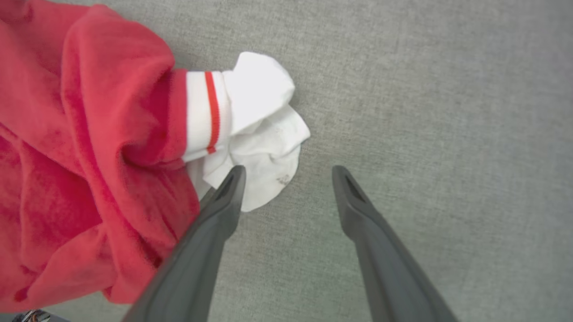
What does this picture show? A bunched red cloth item and a white piece of fabric with a red stripe lie on a grey woven surface, with two dark gripper fingers reaching in from the bottom.
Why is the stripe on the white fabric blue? The stripe isn't blue; it's red.
The point at (264, 112) and the spot at pixel (508, 91): how much farther off is the second one, in cm? Just the number. 3.1
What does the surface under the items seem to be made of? It seems to be made of woven fabric.
